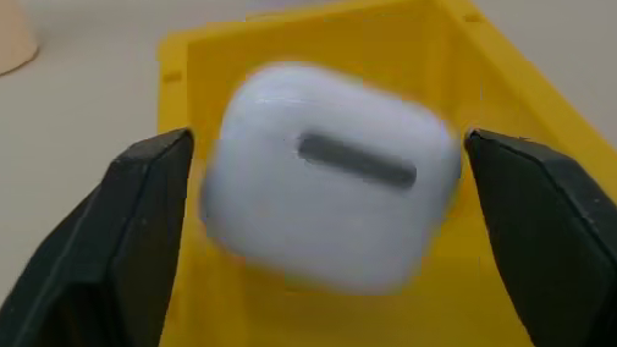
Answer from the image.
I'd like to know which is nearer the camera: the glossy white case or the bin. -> The glossy white case
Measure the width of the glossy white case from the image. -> About 4.9 centimeters
